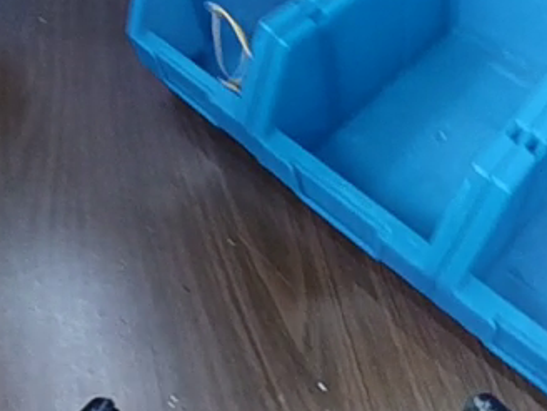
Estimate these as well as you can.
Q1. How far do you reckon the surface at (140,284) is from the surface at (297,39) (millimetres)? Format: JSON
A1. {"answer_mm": 193}

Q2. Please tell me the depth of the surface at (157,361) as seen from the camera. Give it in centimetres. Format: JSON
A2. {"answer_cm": 34.8}

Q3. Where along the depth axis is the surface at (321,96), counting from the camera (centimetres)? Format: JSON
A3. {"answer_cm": 37.3}

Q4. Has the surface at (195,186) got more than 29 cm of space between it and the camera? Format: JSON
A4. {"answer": true}

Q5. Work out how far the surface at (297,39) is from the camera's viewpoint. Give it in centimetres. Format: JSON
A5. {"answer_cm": 32.2}

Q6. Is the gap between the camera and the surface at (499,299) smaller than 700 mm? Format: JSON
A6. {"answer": true}

